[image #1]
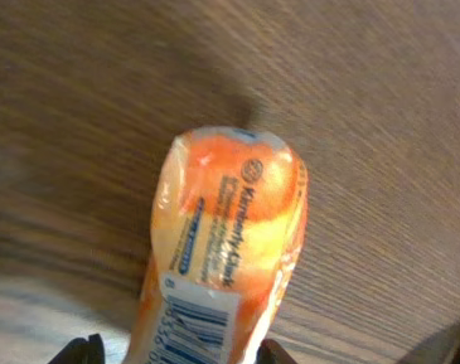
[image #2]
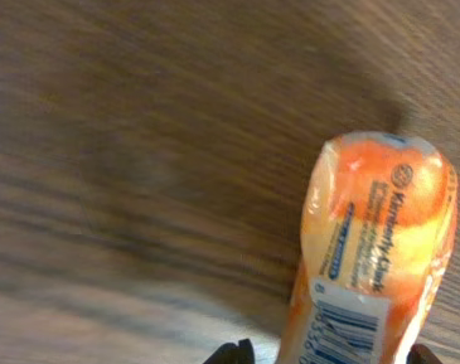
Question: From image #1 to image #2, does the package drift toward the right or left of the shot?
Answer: right

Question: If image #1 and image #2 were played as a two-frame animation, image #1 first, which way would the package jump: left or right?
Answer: right

